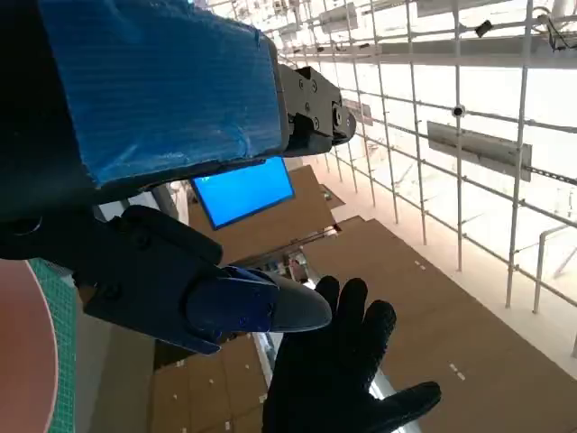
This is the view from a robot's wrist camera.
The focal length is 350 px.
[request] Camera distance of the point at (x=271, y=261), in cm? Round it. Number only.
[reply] 351
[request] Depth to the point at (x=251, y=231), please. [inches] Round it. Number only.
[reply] 136
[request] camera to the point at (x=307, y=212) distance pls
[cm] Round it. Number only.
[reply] 369
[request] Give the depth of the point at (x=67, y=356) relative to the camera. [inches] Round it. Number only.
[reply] 18
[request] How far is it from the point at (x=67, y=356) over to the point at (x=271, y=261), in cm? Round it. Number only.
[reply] 307
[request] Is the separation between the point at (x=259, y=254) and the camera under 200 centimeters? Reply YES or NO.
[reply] NO
